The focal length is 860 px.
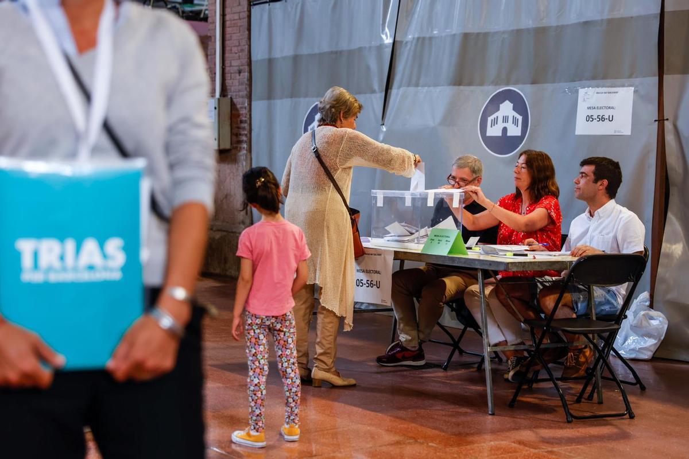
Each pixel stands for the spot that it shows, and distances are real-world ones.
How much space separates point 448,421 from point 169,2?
11071mm

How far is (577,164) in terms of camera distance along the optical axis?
23.3ft

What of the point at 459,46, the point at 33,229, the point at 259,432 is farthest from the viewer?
the point at 459,46

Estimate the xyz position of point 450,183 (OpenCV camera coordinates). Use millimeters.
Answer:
(841, -362, 6789)

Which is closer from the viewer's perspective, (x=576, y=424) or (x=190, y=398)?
(x=190, y=398)

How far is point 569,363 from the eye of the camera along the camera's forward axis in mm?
5531

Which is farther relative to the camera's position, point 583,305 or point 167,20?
point 583,305

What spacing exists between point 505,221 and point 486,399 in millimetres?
1186

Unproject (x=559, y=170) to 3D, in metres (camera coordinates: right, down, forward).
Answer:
(1.82, -0.50, 7.24)

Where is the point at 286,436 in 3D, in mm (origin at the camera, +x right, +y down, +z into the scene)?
(-288, 1032, 4266)

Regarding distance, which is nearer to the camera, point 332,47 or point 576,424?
point 576,424

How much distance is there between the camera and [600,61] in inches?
276

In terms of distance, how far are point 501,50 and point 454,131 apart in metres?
0.87

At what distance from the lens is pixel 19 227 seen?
4.15 feet

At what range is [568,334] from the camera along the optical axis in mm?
5562

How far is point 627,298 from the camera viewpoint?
5109 millimetres

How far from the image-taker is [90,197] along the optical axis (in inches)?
50.7

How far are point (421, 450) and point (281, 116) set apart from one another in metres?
6.55

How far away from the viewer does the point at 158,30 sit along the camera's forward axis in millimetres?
1439

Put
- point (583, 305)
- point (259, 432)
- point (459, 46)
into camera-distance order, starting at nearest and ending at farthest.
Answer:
1. point (259, 432)
2. point (583, 305)
3. point (459, 46)

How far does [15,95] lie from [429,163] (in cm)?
713

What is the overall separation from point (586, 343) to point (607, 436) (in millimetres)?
889

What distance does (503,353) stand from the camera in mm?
6035
